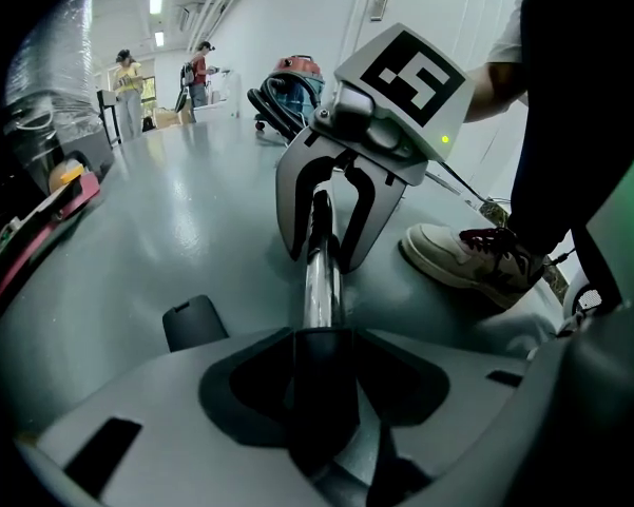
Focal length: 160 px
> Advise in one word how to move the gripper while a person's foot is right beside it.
slowly
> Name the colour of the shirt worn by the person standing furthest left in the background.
yellow
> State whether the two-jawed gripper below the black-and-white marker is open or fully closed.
partly open
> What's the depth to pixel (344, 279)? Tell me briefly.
7.4 inches.
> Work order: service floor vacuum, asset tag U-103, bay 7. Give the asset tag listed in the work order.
U-103
